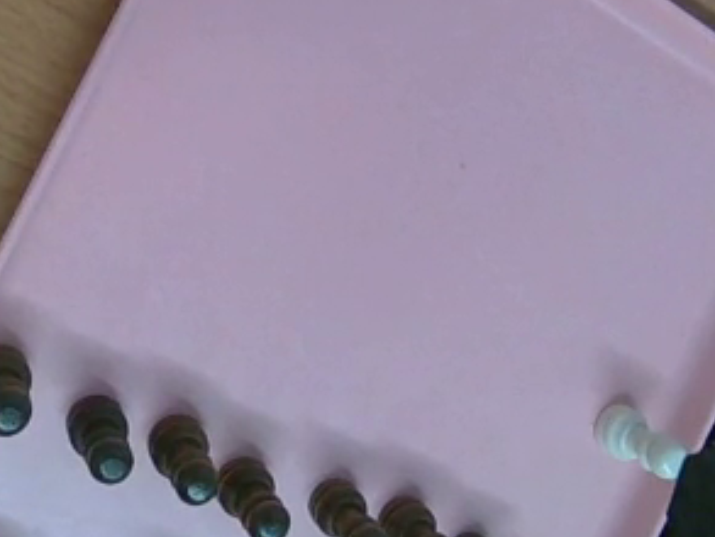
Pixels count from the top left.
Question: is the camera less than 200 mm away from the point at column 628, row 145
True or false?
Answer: false

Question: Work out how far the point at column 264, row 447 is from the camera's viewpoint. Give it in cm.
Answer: Close to 26.9 cm.

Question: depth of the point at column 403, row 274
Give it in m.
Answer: Approximately 0.275 m.

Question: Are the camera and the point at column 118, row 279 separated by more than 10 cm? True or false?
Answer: true

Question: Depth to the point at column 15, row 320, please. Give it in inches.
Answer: Roughly 9.1 in from the viewpoint.

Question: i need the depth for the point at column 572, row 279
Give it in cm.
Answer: 29.9 cm, roughly.

